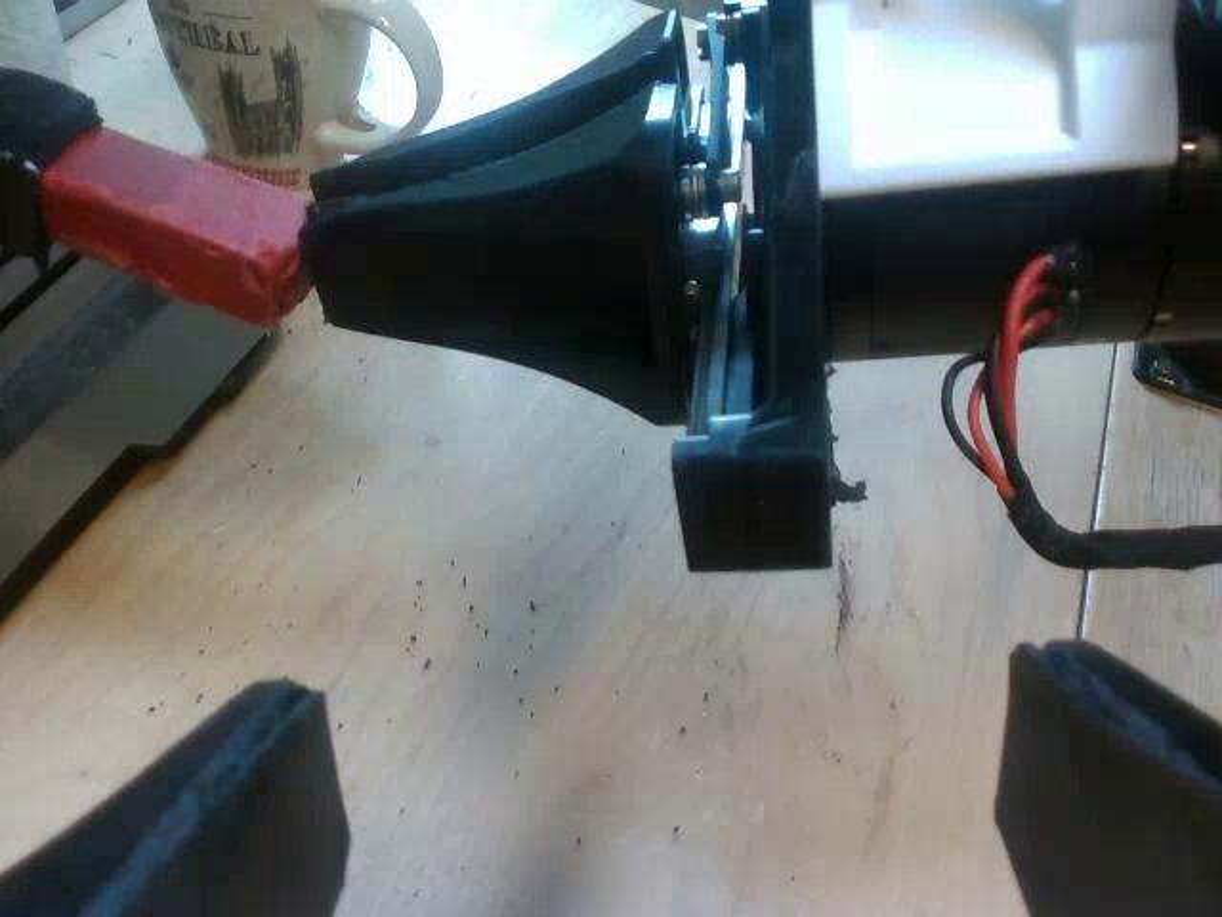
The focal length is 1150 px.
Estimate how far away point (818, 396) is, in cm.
14.9
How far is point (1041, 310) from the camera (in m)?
0.17
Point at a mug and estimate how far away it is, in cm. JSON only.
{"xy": [270, 71], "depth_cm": 40.0}
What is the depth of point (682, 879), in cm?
29.0
